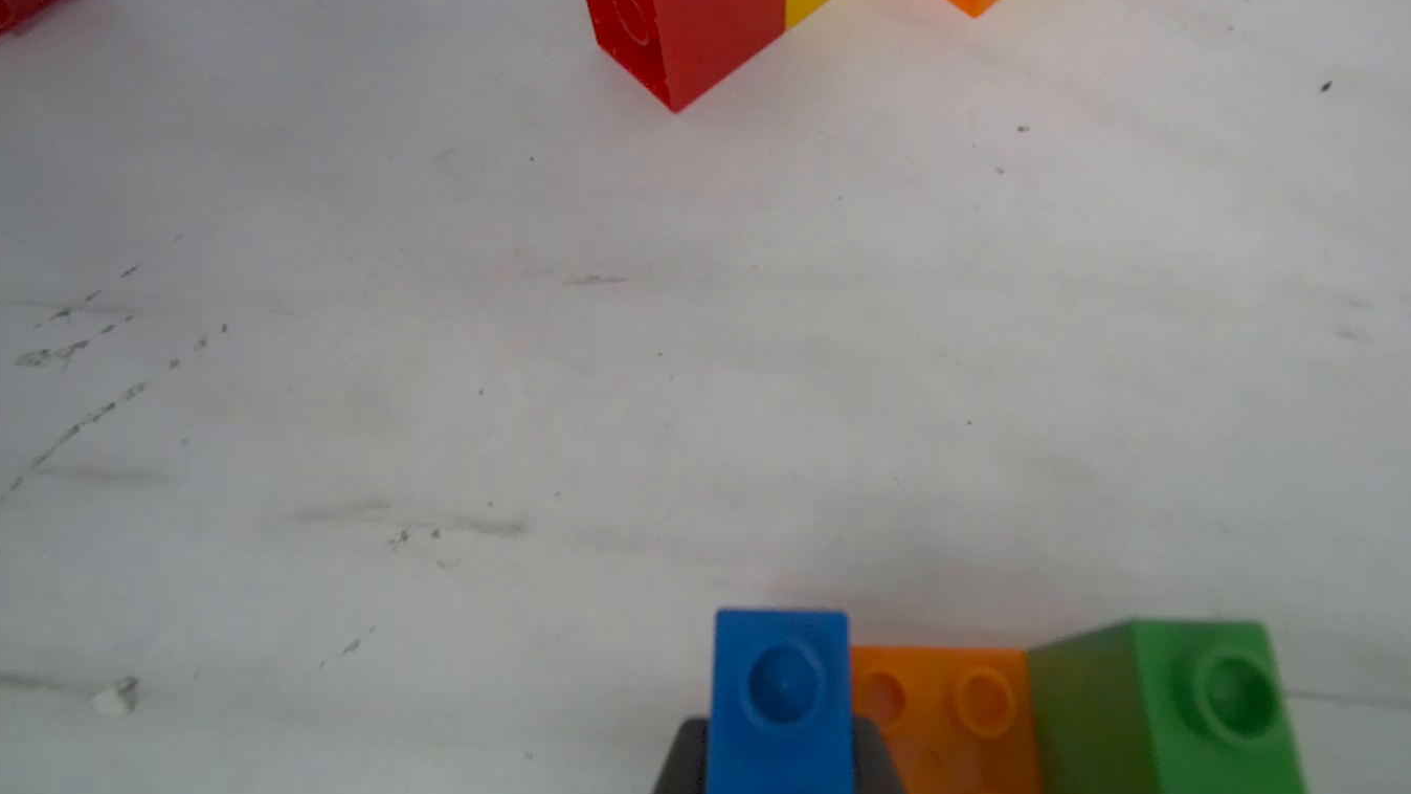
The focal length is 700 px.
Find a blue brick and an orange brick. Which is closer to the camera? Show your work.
Blue brick: pixel (779, 736), depth ≈ 7.5 cm
Orange brick: pixel (946, 702), depth ≈ 10.3 cm
Comparison: 7.5 < 10.3
Closer: blue brick
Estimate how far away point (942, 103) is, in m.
0.173
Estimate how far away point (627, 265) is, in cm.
15.4
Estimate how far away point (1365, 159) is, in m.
0.165
